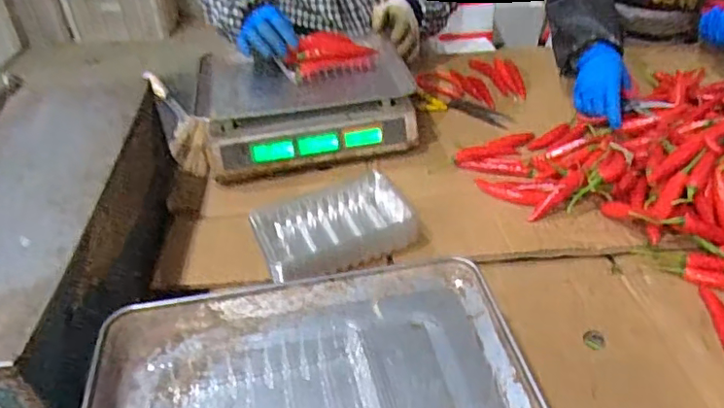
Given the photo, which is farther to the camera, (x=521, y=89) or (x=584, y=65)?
(x=521, y=89)

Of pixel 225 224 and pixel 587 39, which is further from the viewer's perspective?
pixel 587 39

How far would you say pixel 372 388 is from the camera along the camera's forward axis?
430 mm

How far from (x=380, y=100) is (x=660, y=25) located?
2.089ft

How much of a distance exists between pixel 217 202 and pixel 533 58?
0.71 meters

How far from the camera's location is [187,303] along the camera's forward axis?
49.4 cm

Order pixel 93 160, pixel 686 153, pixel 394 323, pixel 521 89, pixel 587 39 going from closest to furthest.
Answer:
pixel 394 323, pixel 93 160, pixel 686 153, pixel 587 39, pixel 521 89

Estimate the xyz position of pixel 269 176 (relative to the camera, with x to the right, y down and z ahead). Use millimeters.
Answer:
(-138, -41, 842)

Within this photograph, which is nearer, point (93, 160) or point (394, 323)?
point (394, 323)

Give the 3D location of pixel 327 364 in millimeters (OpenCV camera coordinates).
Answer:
(-27, 128, 447)

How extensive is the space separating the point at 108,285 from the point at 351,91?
45.9 cm

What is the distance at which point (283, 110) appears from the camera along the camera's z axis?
0.83 m

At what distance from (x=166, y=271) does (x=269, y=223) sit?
0.14 metres

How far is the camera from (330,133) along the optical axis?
0.84 meters

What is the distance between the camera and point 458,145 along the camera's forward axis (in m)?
0.90

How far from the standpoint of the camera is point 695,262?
64.9cm

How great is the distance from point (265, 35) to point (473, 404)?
2.202 feet

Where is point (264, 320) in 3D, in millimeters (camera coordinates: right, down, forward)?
(-85, 101, 489)

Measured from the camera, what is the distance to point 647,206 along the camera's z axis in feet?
2.26

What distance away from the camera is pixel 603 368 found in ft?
1.86

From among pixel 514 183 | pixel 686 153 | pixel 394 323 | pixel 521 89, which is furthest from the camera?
pixel 521 89

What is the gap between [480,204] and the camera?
30.00 inches

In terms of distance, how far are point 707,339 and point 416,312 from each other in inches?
12.93
